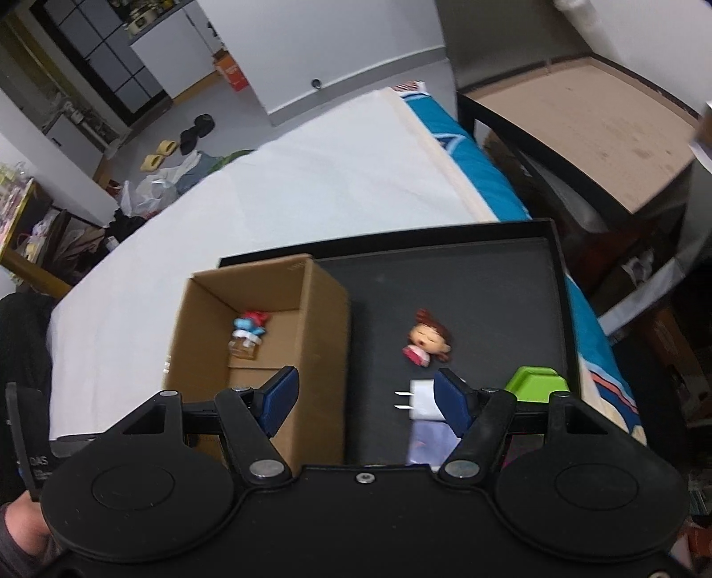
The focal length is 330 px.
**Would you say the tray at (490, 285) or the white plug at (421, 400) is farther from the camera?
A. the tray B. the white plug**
A. the tray

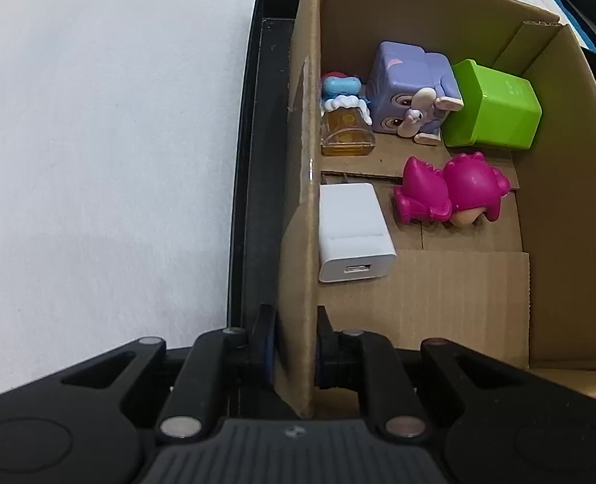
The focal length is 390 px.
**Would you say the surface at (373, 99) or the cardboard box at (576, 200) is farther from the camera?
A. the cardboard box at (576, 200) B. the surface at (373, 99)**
B. the surface at (373, 99)

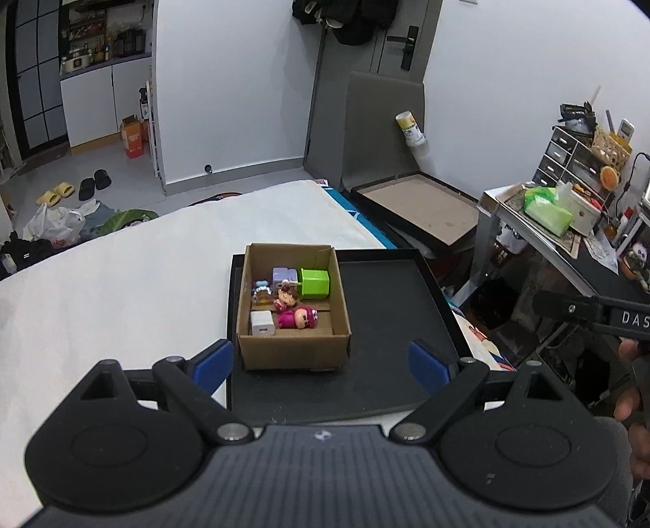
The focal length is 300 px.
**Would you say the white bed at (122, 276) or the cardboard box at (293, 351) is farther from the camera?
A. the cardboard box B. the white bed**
B. the white bed

